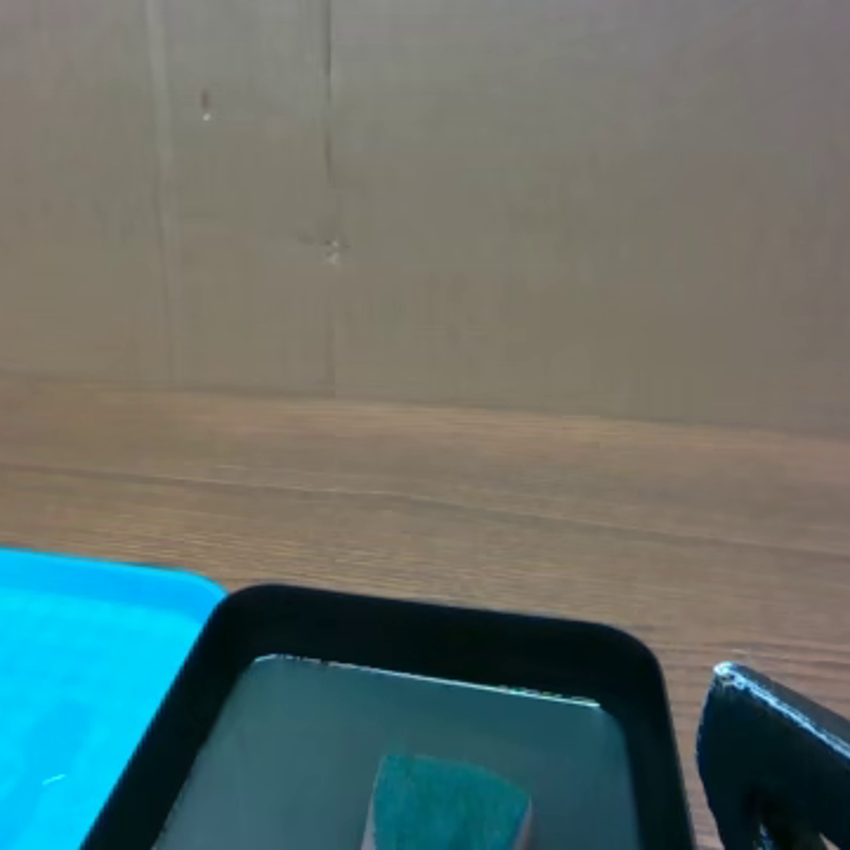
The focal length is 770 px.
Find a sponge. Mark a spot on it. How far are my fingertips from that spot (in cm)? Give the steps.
Where the fingertips would meet: pixel (326, 703), depth ≈ 9.5 cm
Sponge: pixel (447, 806), depth ≈ 25.5 cm
Ahead = object depth - fingertip depth = 25.5 - 9.5 = 16.0 cm
Right of the fingertips ≈ 4.0 cm
Down from the fingertips ≈ 9.4 cm
Straight-line distance = √(ahead² + right² + down²) = √(16.0² + 4.0² + 9.4²) = 19.0 cm
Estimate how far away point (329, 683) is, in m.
0.347
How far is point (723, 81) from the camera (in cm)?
50.0
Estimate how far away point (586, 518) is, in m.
0.471
